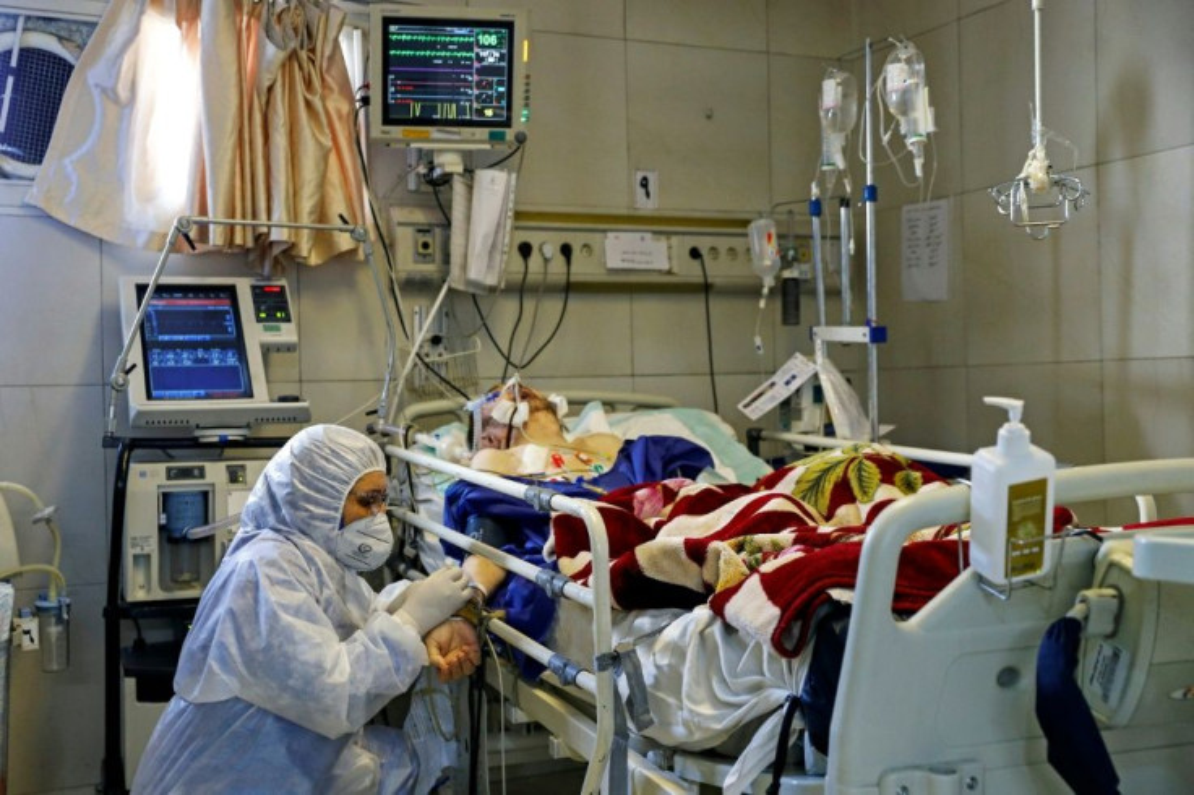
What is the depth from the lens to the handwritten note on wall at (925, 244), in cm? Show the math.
Edges: (925, 201), (925, 301)
Physical size across the line of sight: about 35.3 cm
Apparent size = 301 - 201 = 100 px
Focal length: about 1250 px
Distance = focal length * physical size / apparent size = 1250 * 35.3 / 100 = 441.2 cm
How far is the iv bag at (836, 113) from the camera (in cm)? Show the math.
Edges: (837, 67), (837, 170)
Physical size across the line of sight: about 31.8 cm
Apparent size = 170 - 67 = 103 px
Distance = focal length * physical size / apparent size = 1250 * 31.8 / 103 = 385.9 cm
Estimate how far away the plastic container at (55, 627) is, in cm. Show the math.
Edges: (48, 593), (48, 672)
Physical size across the line of sight: about 21.4 cm
Apparent size = 672 - 593 = 79 px
Distance = focal length * physical size / apparent size = 1250 * 21.4 / 79 = 338.6 cm
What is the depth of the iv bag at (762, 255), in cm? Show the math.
Edges: (760, 217), (769, 286)
Physical size across the line of sight: about 23.3 cm
Apparent size = sqrt((769 - 760)^2 + (286 - 217)^2) = 70 px
Distance = focal length * physical size / apparent size = 1250 * 23.3 / 70 = 416.1 cm
